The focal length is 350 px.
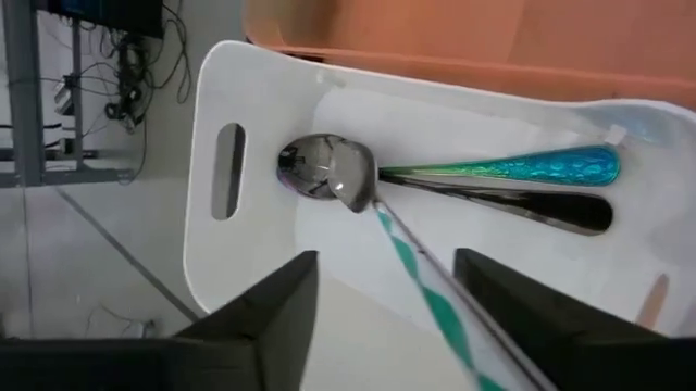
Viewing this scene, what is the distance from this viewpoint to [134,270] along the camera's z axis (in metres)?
2.394

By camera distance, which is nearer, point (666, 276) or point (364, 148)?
point (666, 276)

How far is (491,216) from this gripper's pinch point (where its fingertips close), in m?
0.088

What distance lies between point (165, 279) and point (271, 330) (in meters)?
2.412

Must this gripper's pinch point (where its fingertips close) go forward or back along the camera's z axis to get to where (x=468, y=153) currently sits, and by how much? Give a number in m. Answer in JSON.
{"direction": "forward", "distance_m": 0.068}

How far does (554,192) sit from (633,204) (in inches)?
1.12

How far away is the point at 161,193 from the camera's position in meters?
2.062

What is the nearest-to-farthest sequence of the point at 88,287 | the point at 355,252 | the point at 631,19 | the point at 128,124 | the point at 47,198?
the point at 631,19, the point at 355,252, the point at 128,124, the point at 88,287, the point at 47,198

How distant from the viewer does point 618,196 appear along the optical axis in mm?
143

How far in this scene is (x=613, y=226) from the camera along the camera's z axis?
145 mm

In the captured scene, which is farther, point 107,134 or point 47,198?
point 47,198

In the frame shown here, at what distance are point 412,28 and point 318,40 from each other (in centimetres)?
5.8

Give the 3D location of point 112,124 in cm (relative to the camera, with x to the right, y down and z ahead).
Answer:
(-160.5, -50.4, 235.1)

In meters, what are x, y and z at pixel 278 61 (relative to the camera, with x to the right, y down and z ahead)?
(-0.034, -0.065, 0.166)

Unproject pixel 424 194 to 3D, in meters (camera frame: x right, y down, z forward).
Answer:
(0.040, -0.002, 0.192)

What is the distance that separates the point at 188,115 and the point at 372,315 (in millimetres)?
1879

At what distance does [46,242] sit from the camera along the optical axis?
3.481 m

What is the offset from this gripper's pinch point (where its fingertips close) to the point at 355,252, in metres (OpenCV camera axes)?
(-0.007, 0.015, 0.112)

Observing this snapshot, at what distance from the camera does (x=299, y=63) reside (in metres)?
0.170

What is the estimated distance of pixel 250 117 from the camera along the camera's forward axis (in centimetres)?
19.2

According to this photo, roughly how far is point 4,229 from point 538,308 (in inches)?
232.93

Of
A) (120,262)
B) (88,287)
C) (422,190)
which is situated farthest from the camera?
(88,287)

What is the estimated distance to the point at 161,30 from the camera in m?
1.875

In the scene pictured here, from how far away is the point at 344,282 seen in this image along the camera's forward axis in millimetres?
228

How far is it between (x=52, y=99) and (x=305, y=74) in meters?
2.572

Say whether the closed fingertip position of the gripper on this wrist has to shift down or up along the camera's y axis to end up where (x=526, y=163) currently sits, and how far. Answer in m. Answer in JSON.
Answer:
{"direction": "up", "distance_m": 0.035}
